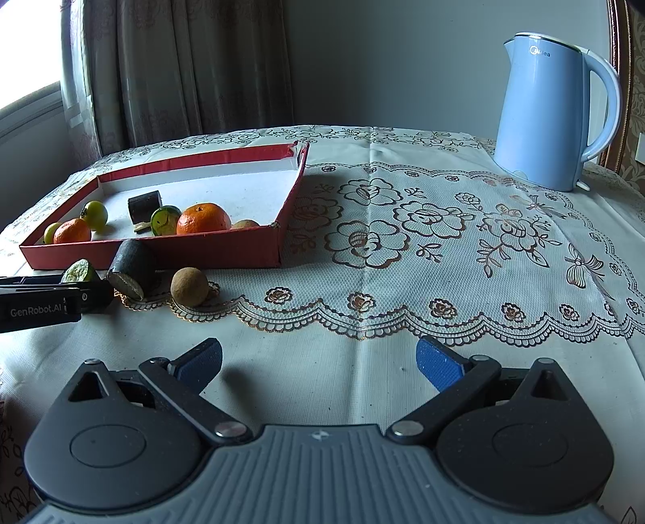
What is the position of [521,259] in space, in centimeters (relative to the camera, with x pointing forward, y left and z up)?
(20.9, -16.8, 0.8)

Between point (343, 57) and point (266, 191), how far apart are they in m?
0.995

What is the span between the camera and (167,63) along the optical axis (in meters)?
0.667

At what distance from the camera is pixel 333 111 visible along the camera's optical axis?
1.124 metres

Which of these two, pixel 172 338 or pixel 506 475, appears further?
pixel 172 338

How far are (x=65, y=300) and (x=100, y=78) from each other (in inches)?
31.71

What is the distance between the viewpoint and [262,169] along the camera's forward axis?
0.348m

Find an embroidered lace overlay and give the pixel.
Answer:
(403, 225)

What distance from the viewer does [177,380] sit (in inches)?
2.95

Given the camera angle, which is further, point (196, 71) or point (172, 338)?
point (196, 71)

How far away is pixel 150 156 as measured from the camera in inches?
19.40

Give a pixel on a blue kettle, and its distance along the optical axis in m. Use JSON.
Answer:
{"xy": [544, 113], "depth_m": 0.288}

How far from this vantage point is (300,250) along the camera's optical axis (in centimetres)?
22.9

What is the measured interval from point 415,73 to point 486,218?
0.896 m

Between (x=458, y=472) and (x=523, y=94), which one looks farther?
(x=523, y=94)

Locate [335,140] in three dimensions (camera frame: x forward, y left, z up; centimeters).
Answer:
(47.3, -2.7, 21.4)

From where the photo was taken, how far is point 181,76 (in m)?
0.732

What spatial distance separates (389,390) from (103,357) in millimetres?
173

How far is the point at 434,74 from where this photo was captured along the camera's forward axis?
2.693 feet
